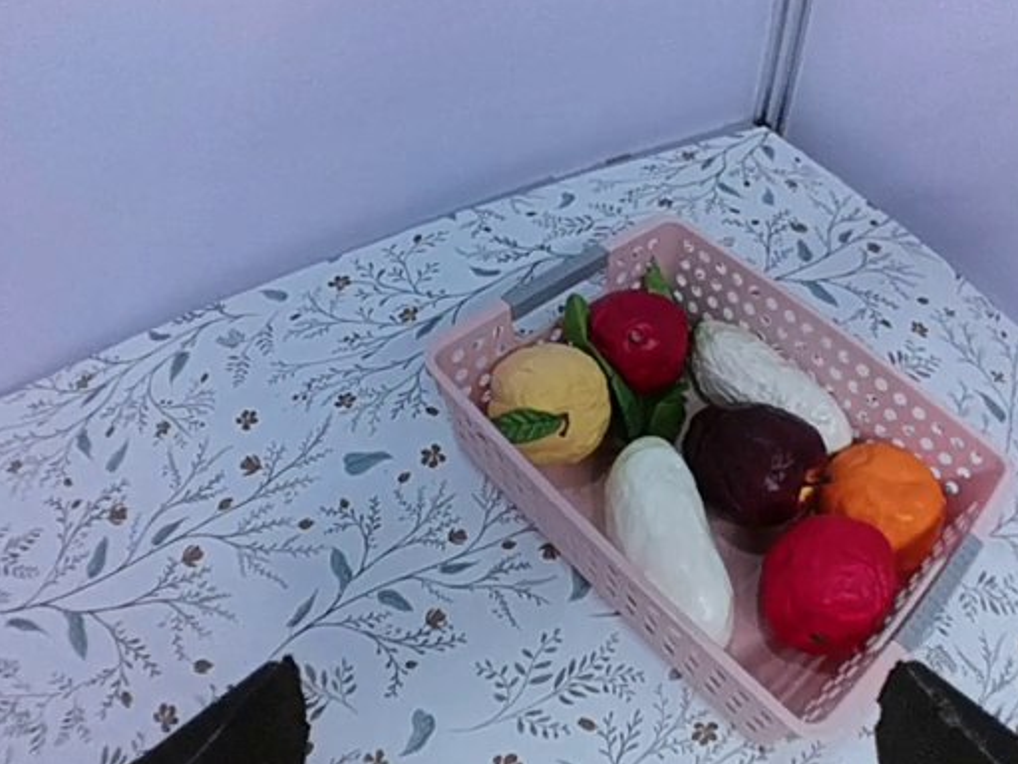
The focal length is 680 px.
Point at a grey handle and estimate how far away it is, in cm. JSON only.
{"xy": [581, 265], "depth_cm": 42.5}
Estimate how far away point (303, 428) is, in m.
0.434
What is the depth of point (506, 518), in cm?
39.9
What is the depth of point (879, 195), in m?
0.690
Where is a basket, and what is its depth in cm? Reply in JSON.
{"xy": [762, 701], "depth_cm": 25.5}
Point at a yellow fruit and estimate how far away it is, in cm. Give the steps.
Location: (553, 379)
Edges: (490, 404), (609, 404)
Size in the image = 609 - 490 = 119 px
True size ~ 6.8 cm
Depth = focal length * true size / size in the image = 680 * 6.8 / 119 = 38.9 cm
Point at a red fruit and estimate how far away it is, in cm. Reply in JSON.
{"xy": [828, 587], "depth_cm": 30.2}
